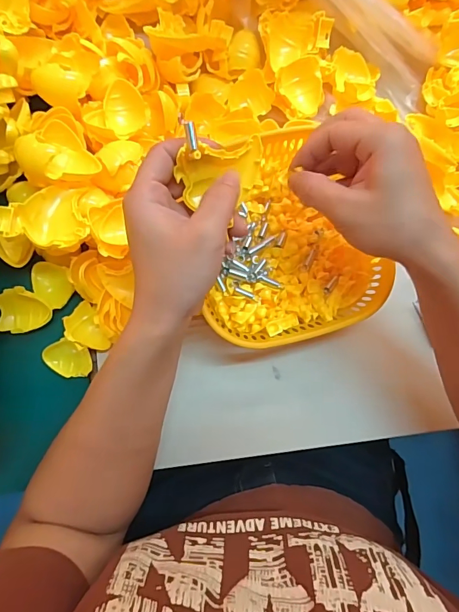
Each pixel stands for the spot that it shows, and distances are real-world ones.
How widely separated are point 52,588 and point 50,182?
11.31 inches

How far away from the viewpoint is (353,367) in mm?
400

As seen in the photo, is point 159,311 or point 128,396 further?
point 128,396

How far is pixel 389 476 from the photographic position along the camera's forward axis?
0.482 m

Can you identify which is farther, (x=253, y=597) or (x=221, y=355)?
(x=221, y=355)

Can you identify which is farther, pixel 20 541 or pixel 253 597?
pixel 20 541

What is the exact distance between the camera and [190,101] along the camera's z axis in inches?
14.74

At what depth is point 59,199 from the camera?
33.3 centimetres

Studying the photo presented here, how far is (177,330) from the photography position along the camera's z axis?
10.69 inches

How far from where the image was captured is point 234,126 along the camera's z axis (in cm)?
37.4

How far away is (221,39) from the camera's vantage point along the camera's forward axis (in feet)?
1.184

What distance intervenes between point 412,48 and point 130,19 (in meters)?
0.270

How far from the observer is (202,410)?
0.386m

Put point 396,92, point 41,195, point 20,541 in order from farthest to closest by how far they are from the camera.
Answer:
point 396,92 > point 41,195 > point 20,541

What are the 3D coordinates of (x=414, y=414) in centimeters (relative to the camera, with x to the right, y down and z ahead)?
(18.3, 10.8, 40.5)

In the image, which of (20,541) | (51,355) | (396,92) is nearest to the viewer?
(20,541)

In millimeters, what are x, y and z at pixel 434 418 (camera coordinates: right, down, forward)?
(202, 111, 401)

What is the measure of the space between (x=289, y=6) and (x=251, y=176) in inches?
8.71

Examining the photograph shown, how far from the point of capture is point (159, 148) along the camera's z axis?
26.1 centimetres

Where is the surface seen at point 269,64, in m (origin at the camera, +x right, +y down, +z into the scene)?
(0.037, -0.224, 0.378)

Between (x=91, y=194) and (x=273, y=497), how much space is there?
31.3 centimetres

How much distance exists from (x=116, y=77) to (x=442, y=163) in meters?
0.300

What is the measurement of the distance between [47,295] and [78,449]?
147 millimetres
